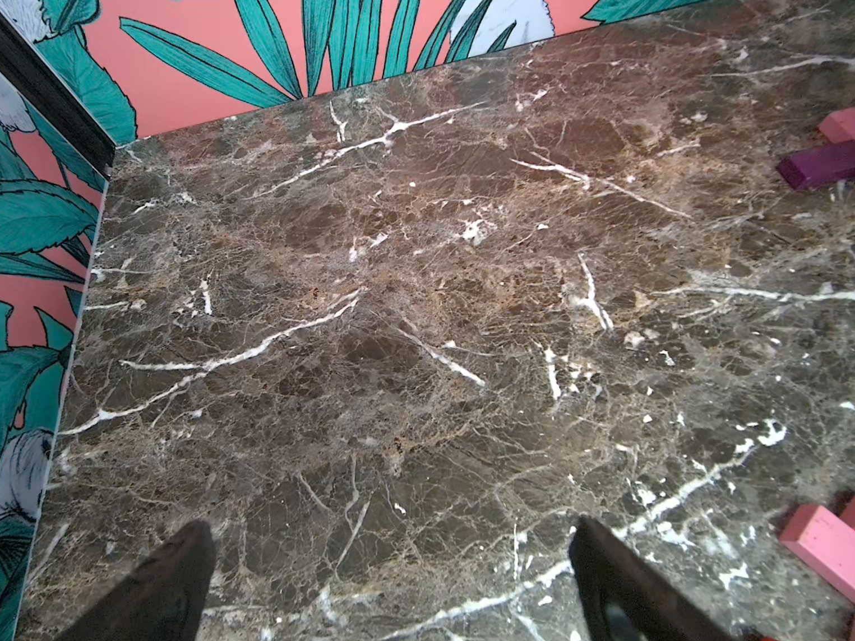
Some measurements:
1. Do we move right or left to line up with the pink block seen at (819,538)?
Right.
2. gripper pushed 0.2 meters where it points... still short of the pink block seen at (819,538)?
No.
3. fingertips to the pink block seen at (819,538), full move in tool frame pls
0.255 meters to the right; 0.118 meters down; 0.083 meters forward.
